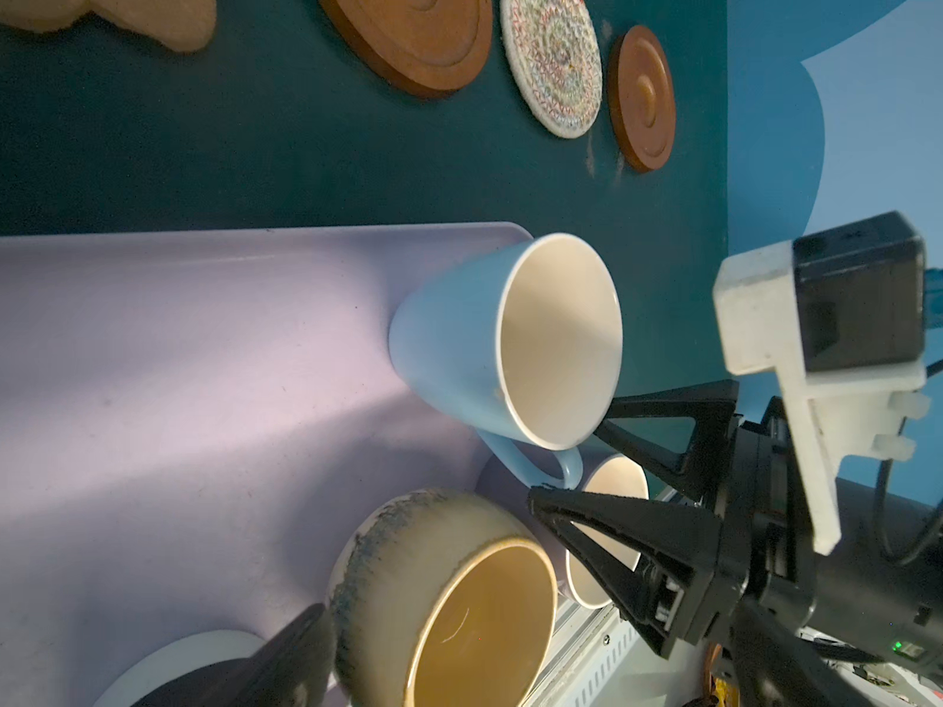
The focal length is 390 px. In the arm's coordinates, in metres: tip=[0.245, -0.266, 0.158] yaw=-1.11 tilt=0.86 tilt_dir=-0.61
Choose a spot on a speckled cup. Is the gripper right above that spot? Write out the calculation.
Speckled cup: at (441, 595)
Going straight down, the gripper lands at: (316, 482)
Offset right in the picture ≈ 0.018 m
Offset up in the picture ≈ -0.029 m
Picture right, in the arm's axes = (cos(yaw), sin(yaw)) = (cos(-1.11), sin(-1.11)) = (0.445, -0.896)
Picture up, in the arm's axes = (-sin(yaw), cos(yaw)) = (0.896, 0.445)
Move = offset right · picture right + offset up · picture up = 0.018 · (0.445, -0.896) + (-0.029) · (0.896, 0.445) = (-0.018, -0.029) m
Target = tip + move = (0.245, -0.266) + (-0.018, -0.029) = (0.227, -0.295) m
Distance to move = √((-0.018)² + (-0.029)²) = 0.034 m
Lined up (within 0.02 m)? 0.034 ≥ 0.02, so no
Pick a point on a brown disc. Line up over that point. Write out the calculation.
Brown disc: at (422, 42)
Going straight down, the gripper lands at: (316, 482)
Offset right in the picture ≈ 0.057 m
Offset up in the picture ≈ 0.209 m
Picture right, in the arm's axes = (cos(yaw), sin(yaw)) = (cos(-1.11), sin(-1.11)) = (0.445, -0.896)
Picture up, in the arm's axes = (-sin(yaw), cos(yaw)) = (0.896, 0.445)
Move = offset right · picture right + offset up · picture up = 0.057 · (0.445, -0.896) + 0.209 · (0.896, 0.445) = (0.213, 0.042) m
Target = tip + move = (0.245, -0.266) + (0.213, 0.042) = (0.458, -0.224) m
Distance to move = √(0.213² + 0.042²) = 0.217 m
Lined up before moving (within 0.02 m)? 0.217 ≥ 0.02, so no
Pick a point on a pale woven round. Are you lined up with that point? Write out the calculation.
Pale woven round: at (547, 27)
Going straight down, the gripper lands at: (316, 482)
Offset right in the picture ≈ 0.155 m
Offset up in the picture ≈ 0.265 m
Picture right, in the arm's axes = (cos(yaw), sin(yaw)) = (cos(-1.11), sin(-1.11)) = (0.445, -0.896)
Picture up, in the arm's axes = (-sin(yaw), cos(yaw)) = (0.896, 0.445)
Move = offset right · picture right + offset up · picture up = 0.155 · (0.445, -0.896) + 0.265 · (0.896, 0.445) = (0.306, -0.021) m
Target = tip + move = (0.245, -0.266) + (0.306, -0.021) = (0.551, -0.287) m
Distance to move = √(0.306² + (-0.021)²) = 0.307 m
Lined up (within 0.02 m)? 0.307 ≥ 0.02, so no
